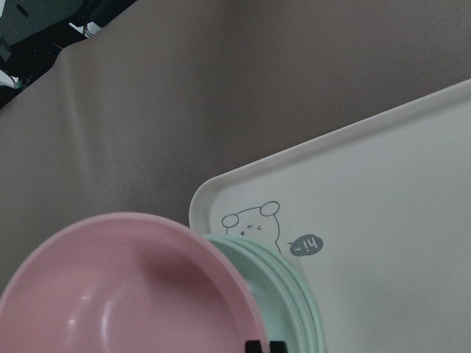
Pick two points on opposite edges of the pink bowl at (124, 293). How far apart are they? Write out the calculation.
True size ≈ 12.1 cm
Edge pixels: (9, 282), (245, 282)
Size in the image = 245 - 9 = 236 px
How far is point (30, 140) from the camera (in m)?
0.525
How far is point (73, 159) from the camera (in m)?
0.460
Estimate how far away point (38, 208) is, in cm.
48.3
